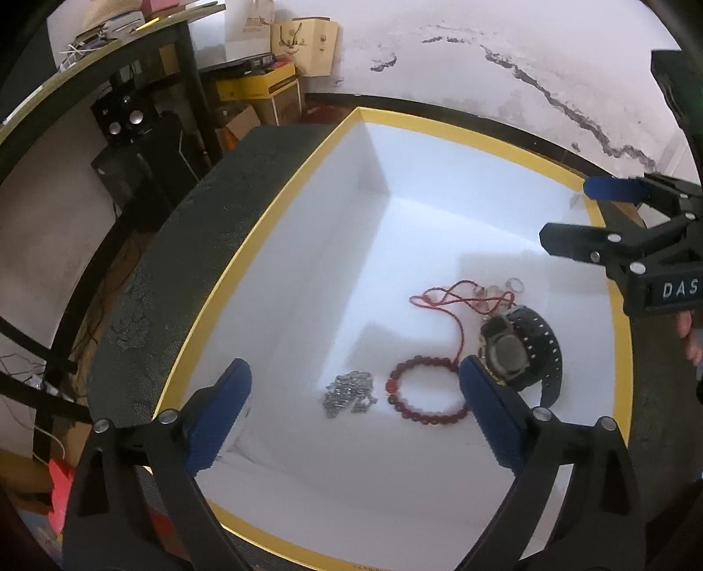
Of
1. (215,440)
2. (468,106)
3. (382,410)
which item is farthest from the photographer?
(468,106)

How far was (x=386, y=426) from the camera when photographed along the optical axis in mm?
179

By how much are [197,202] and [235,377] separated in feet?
0.988

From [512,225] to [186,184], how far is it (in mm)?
974

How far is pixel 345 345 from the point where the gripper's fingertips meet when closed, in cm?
8.2

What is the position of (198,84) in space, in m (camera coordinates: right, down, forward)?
(-0.437, -0.566, 0.501)

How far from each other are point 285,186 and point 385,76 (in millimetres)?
1462

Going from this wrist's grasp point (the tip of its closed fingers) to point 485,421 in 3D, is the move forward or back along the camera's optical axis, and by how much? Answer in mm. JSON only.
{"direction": "back", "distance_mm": 51}

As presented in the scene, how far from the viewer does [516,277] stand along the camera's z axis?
0.794 feet

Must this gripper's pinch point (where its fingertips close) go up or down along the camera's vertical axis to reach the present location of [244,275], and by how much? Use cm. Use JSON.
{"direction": "up", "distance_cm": 4.0}

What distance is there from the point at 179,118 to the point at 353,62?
973 millimetres

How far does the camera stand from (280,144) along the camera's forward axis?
37.0 centimetres

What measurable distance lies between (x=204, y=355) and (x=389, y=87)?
1573mm

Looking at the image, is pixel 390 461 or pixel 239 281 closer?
pixel 239 281

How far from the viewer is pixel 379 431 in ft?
0.581

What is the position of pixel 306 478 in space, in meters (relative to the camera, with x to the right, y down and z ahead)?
(-0.034, 0.141, 0.156)

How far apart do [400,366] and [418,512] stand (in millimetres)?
121

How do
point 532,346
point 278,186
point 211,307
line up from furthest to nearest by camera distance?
1. point 278,186
2. point 532,346
3. point 211,307

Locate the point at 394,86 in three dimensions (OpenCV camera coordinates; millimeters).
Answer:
(226, -1089, 1168)

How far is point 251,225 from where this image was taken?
280 mm

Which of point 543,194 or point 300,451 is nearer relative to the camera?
point 300,451

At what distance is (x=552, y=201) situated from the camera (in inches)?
8.30

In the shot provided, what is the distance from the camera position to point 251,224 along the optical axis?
0.280 m

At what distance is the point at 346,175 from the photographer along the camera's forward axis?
245mm

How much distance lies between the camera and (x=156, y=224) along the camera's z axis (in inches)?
32.34

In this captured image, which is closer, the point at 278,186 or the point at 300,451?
the point at 300,451

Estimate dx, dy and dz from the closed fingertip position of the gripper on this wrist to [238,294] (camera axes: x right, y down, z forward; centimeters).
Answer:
(-6.0, -3.0, 0.2)
